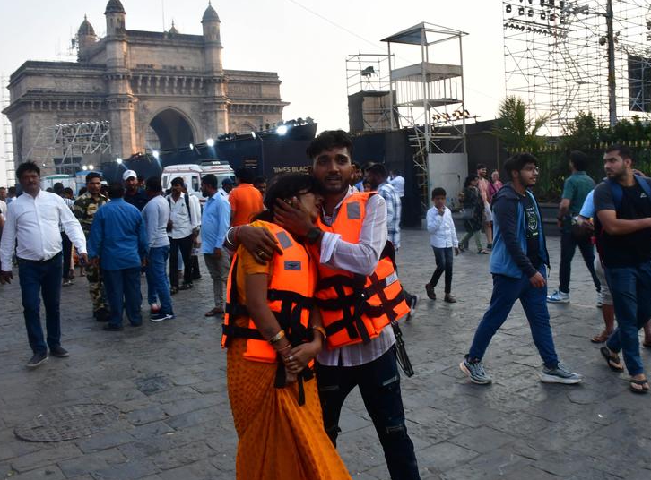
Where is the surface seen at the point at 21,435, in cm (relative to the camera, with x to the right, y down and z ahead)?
(-205, 132, 449)

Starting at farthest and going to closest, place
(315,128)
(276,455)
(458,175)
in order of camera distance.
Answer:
(315,128), (458,175), (276,455)

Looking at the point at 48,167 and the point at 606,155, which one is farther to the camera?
the point at 48,167

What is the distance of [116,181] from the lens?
25.9ft

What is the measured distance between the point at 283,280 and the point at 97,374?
13.4ft

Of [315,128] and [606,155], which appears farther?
[315,128]

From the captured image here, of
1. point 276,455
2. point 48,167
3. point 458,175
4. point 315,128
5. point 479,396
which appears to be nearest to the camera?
point 276,455

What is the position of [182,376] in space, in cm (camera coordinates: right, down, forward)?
(-123, 118, 572)

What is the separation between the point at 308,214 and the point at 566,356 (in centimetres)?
393

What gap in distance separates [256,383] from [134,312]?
5841 mm

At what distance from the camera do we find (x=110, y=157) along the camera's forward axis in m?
52.6

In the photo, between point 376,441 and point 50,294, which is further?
point 50,294

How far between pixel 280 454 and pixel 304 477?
4.8 inches

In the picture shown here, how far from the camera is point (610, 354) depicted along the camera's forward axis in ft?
17.2

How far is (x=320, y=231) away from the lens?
8.53 feet

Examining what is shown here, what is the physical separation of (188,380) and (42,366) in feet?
5.48

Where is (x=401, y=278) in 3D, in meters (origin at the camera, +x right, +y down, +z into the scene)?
(1.18, 0.61, 10.31)

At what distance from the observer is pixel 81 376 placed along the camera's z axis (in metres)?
5.90

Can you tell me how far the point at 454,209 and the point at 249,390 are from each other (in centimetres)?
1702

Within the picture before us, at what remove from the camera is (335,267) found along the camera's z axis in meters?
2.63

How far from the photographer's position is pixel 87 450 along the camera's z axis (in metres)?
4.17

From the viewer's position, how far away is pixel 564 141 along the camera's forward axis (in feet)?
51.2

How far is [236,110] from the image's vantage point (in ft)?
202
